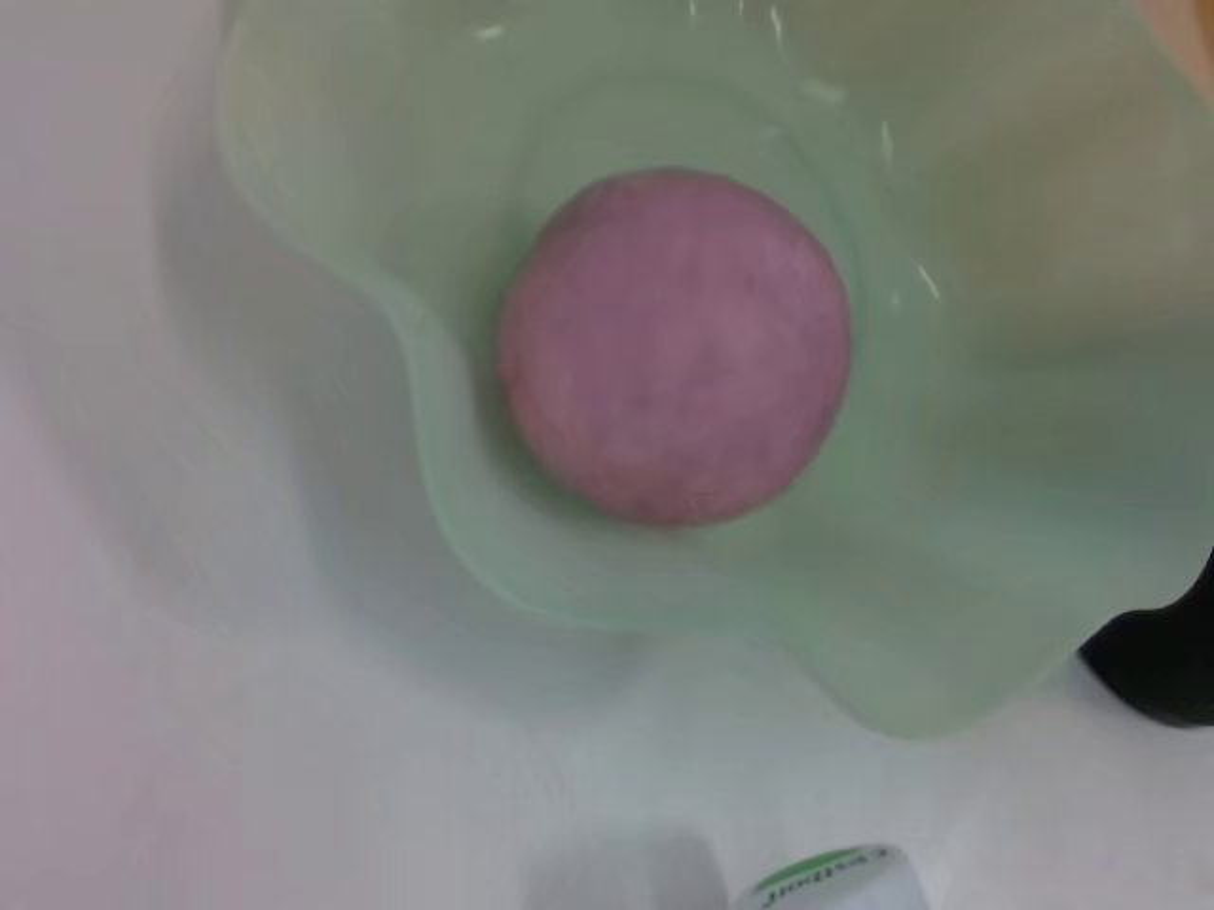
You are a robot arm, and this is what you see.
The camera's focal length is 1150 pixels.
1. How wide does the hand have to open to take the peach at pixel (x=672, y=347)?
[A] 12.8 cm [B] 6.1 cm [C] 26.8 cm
B
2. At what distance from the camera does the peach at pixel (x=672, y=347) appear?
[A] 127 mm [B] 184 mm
B
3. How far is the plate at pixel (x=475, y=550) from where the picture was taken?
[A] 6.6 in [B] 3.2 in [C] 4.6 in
A
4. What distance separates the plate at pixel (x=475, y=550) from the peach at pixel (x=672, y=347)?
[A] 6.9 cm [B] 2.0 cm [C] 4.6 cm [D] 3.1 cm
C
